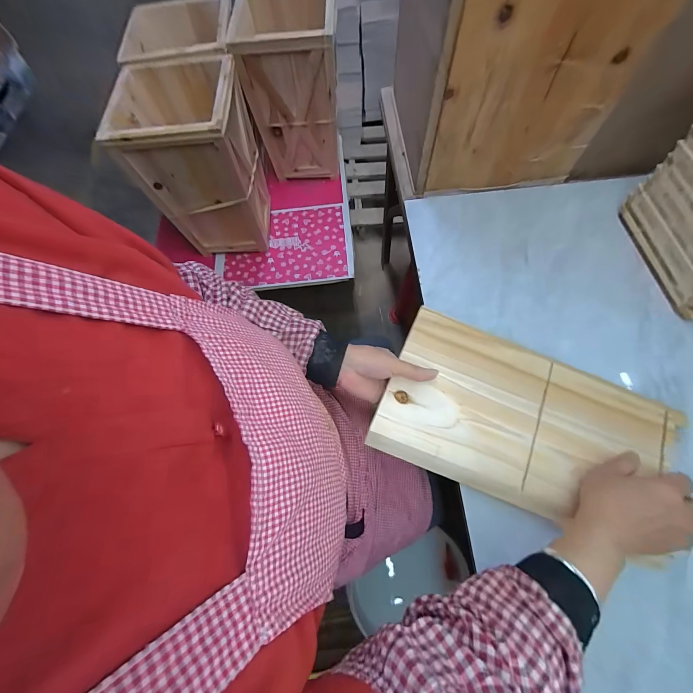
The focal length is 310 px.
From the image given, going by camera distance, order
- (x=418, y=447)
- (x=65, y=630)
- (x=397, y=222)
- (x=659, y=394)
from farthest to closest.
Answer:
(x=397, y=222), (x=659, y=394), (x=418, y=447), (x=65, y=630)

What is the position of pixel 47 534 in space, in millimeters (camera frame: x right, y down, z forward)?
(-120, 75, 124)

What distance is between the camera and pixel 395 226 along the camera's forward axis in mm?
1397

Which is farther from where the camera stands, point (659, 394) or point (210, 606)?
point (659, 394)

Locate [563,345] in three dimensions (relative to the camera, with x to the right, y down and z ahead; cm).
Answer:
(35.4, -0.2, 50.4)

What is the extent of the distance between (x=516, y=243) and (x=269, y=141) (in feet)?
2.52

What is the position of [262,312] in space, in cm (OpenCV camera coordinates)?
(-10.9, -4.4, 40.3)

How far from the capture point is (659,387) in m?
0.46

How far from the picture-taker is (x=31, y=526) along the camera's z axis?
0.401 ft

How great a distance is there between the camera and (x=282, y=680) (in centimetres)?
15.4

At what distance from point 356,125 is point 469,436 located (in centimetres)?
155.5

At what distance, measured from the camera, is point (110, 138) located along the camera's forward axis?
1.943 feet

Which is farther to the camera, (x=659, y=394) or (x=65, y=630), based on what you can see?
(x=659, y=394)

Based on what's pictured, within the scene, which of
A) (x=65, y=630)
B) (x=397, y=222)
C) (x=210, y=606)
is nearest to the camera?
(x=65, y=630)

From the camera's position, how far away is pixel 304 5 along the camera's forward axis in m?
0.78

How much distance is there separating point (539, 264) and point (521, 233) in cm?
6.9

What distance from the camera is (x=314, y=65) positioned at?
0.73m

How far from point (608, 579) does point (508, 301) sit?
38.7 centimetres

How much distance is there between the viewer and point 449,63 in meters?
0.43

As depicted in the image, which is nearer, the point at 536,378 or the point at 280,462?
the point at 280,462

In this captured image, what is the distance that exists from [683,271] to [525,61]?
39.5 centimetres

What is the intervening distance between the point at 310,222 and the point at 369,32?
40.63 inches

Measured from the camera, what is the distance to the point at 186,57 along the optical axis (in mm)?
668
